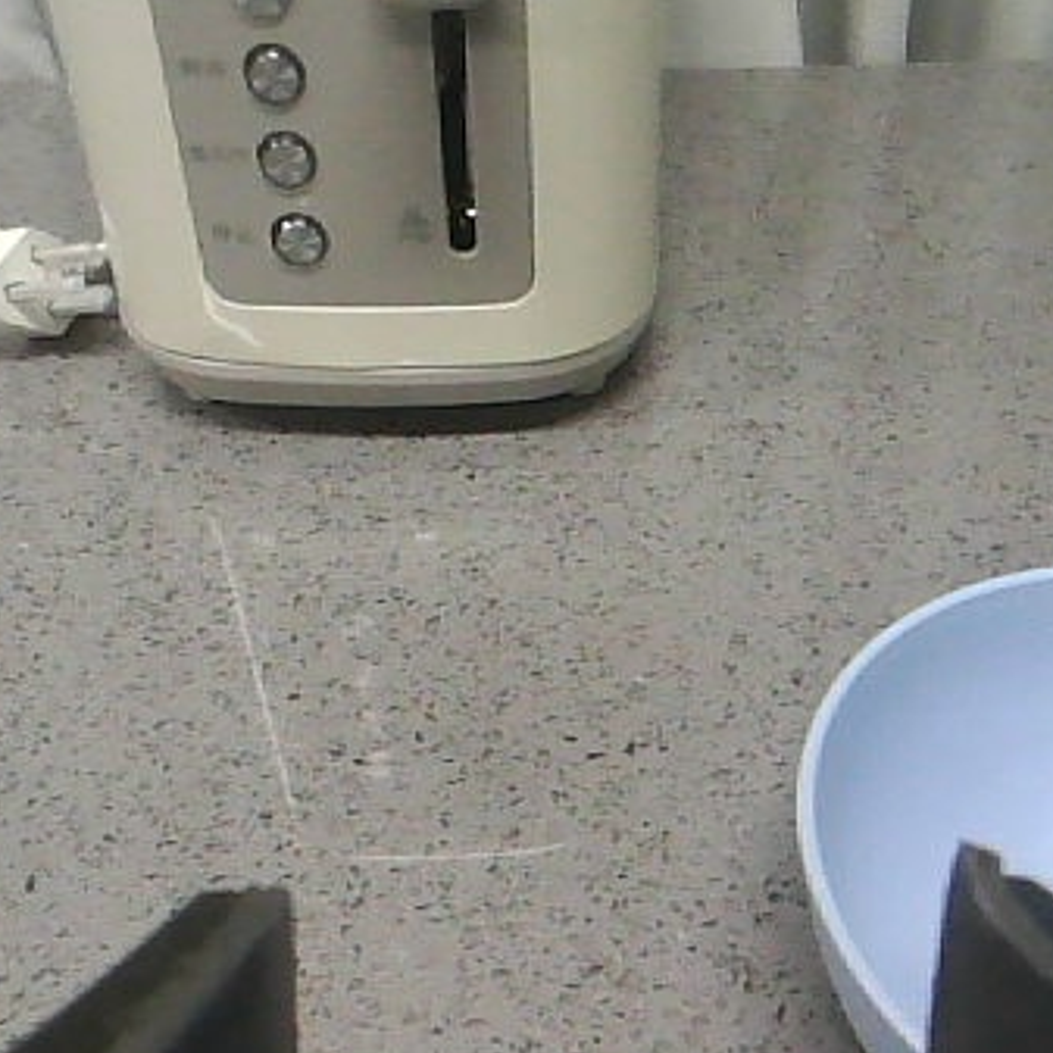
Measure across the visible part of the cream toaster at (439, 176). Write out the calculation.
Actual span ≈ 14.0 cm
Edge pixels: (92, 176), (657, 176)
Span in pixels = 657 - 92 = 565 px
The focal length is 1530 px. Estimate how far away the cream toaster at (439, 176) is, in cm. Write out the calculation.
Depth = focal length × actual span / span in pixels = 1530 × 14.0 / 565 = 37.9 cm
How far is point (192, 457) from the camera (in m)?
0.42
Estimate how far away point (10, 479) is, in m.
0.41
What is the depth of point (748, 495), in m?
0.40
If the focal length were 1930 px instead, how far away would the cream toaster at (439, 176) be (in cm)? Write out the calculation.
Depth = focal length × actual span / span in pixels = 1930 × 14.0 / 565 = 47.8 cm
